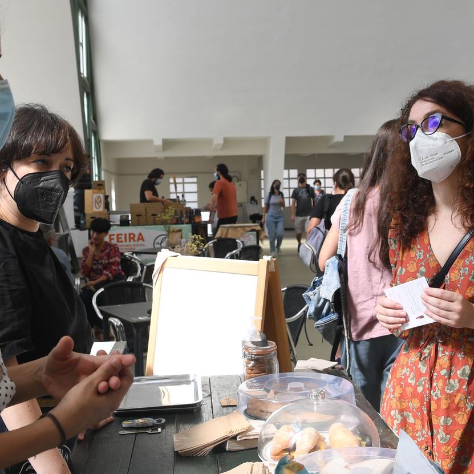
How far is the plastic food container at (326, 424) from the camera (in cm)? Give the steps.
Opposite edges: (257, 447), (374, 424)
Actual span ≈ 25.4 cm
Span in pixels = √((374 - 257)² + (447 - 424)²) = 119 px
Focal length ≈ 640 px
Depth = focal length · actual span / span in pixels = 640 · 25.4 / 119 = 136.6 cm
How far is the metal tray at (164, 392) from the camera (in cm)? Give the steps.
Opposite edges: (122, 400), (202, 394)
Actual span ≈ 23.5 cm
Span in pixels = √((202 - 122)² + (400 - 394)²) = 80 px
Depth = focal length · actual span / span in pixels = 640 · 23.5 / 80 = 188.0 cm
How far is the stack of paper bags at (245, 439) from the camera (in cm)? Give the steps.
Opposite edges: (227, 450), (260, 428)
Actual span ≈ 9.5 cm
Span in pixels = √((260 - 227)² + (450 - 428)²) = 40 px
Depth = focal length · actual span / span in pixels = 640 · 9.5 / 40 = 152.0 cm
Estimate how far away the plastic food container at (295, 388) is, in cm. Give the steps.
Opposite edges: (238, 404), (351, 383)
Actual span ≈ 30.8 cm
Span in pixels = √((351 - 238)² + (404 - 383)²) = 115 px
Depth = focal length · actual span / span in pixels = 640 · 30.8 / 115 = 171.4 cm
